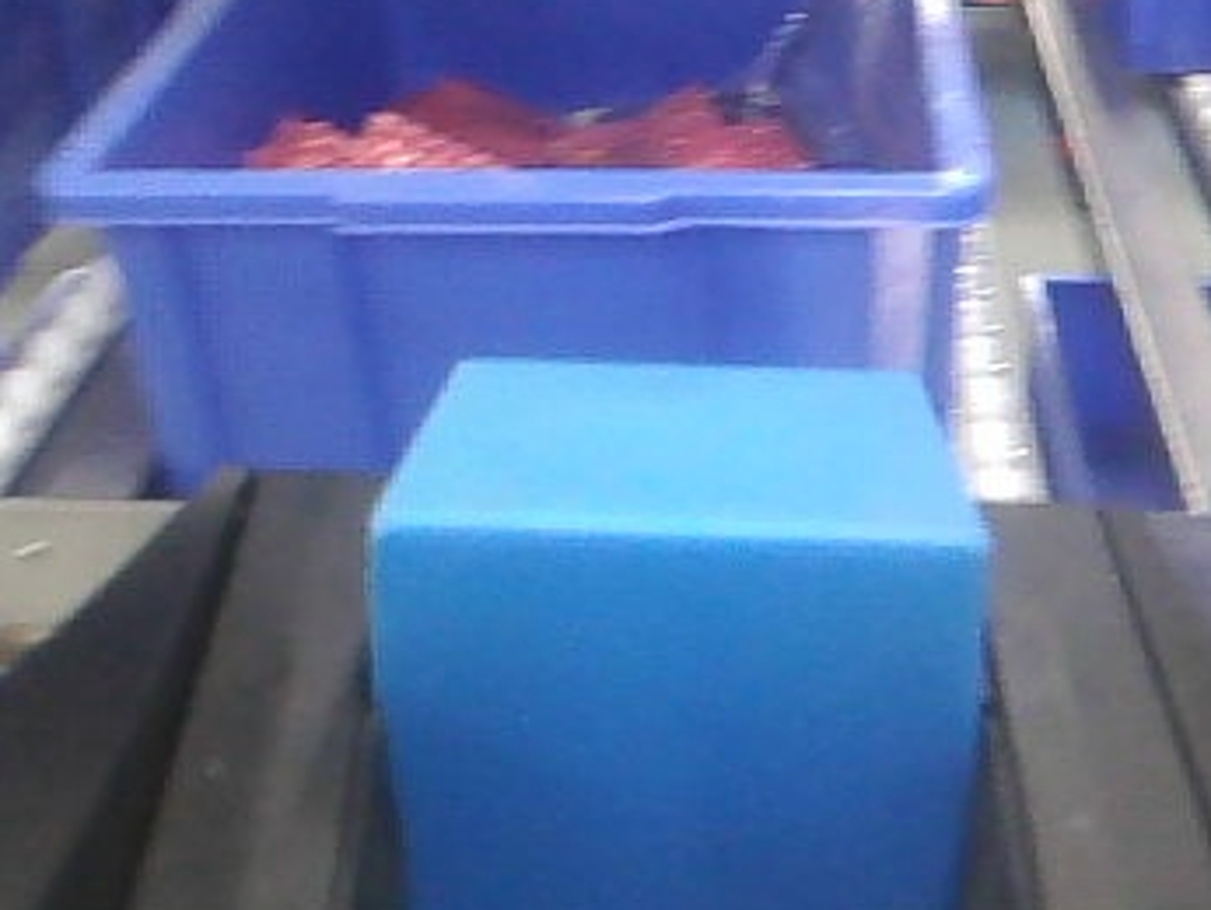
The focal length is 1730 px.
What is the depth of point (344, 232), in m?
0.627
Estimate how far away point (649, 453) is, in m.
0.100
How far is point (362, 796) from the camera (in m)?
0.090
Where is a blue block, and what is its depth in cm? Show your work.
Position in the image: (680, 596)
Opposite edges: (386, 721), (978, 721)
Size in the image = 978 - 386 = 592 px
True size: about 3.3 cm
Depth = focal length * true size / size in the image = 1730 * 3.3 / 592 = 9.6 cm
